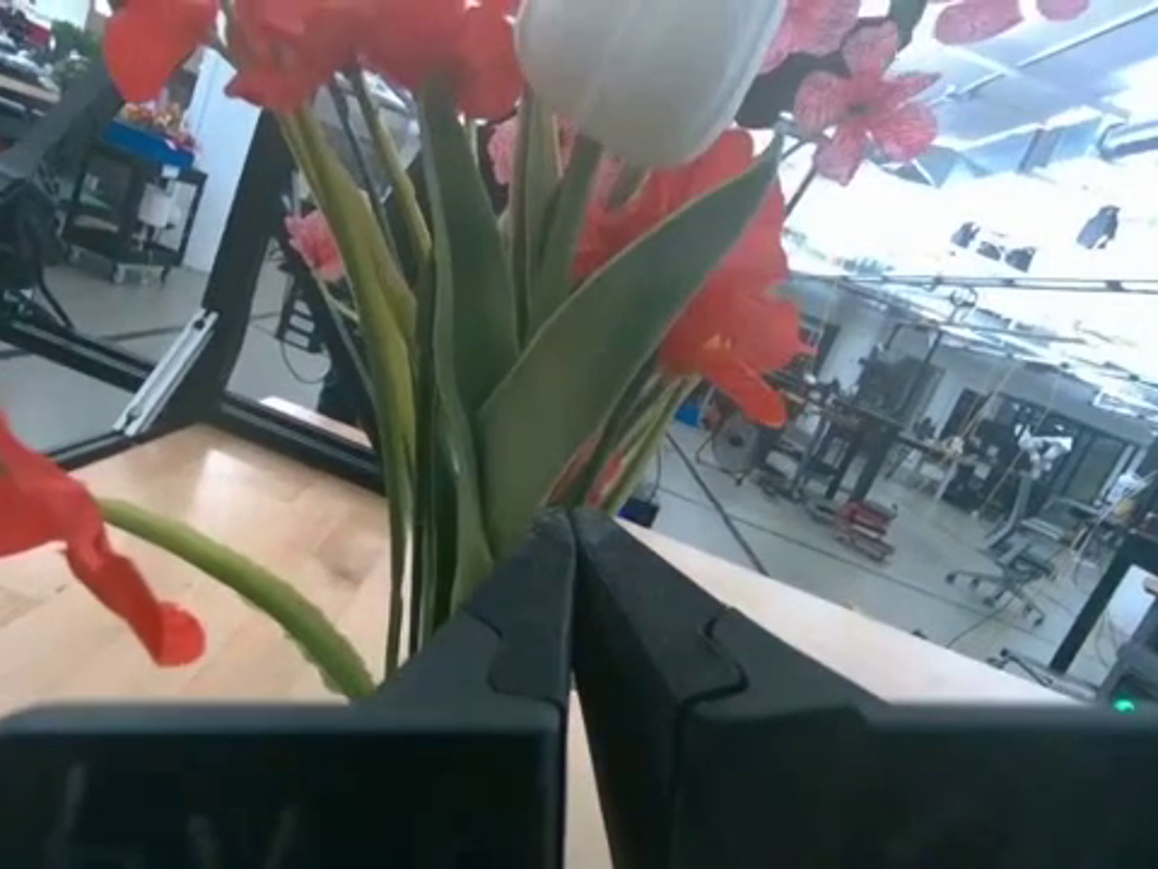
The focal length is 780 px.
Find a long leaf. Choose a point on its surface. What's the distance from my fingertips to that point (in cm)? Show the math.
Where the fingertips would meet: at (565, 561), depth ≈ 10.9 cm
Long leaf: at (544, 413), depth ≈ 11.9 cm
Forward = object depth - fingertip depth = 11.9 - 10.9 = 1.0 cm
Right of the fingertips ≈ -0.2 cm
Down from the fingertips ≈ -2.1 cm
Straight-line distance = sqrt(forward^2 + right^2 + down^2) = sqrt(1.0^2 + (-0.2)^2 + (-2.1)^2) = 2.3 cm
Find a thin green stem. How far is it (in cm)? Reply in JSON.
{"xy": [317, 643], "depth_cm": 12.1}
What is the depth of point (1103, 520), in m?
3.786
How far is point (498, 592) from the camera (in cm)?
8.0
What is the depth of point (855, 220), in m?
4.402
